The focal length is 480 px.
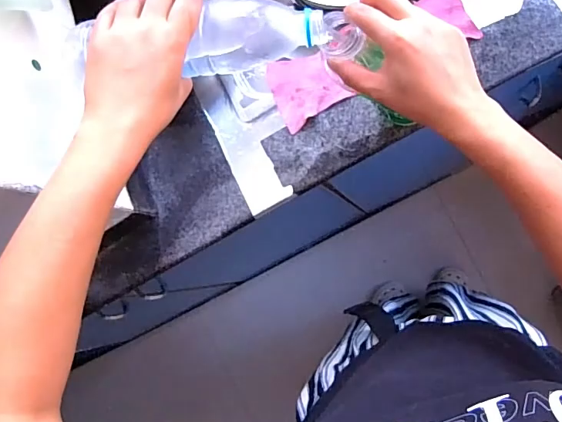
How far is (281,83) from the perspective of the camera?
23.11 inches

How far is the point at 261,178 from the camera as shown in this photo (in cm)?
59.1

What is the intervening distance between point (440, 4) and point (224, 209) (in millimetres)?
381

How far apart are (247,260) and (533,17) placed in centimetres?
96.2

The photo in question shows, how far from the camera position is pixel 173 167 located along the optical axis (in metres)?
0.62

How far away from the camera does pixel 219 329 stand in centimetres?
118.3

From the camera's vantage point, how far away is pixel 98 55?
0.31m

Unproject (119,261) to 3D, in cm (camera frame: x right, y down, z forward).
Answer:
(-22.5, 7.0, 63.2)

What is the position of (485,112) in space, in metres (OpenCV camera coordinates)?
(0.146, -0.071, 0.313)

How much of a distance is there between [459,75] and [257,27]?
154mm

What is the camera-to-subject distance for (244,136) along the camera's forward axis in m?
0.60

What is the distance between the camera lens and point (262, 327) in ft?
3.83

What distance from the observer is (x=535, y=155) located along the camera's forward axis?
0.30 metres

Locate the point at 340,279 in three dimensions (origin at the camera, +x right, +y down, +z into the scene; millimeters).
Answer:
(159, 184, 1266)

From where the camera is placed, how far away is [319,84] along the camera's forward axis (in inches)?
22.67
